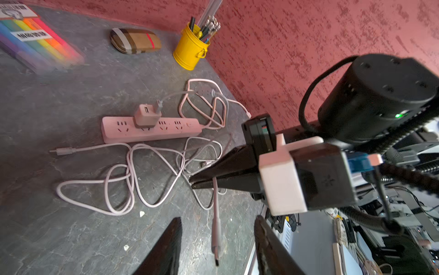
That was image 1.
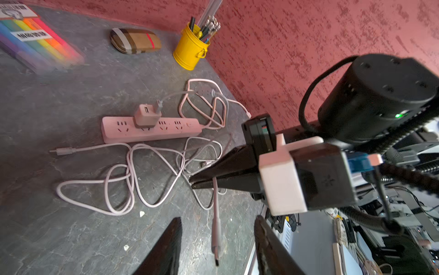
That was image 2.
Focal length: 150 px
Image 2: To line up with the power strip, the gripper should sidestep left.
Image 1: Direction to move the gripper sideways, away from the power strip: right.
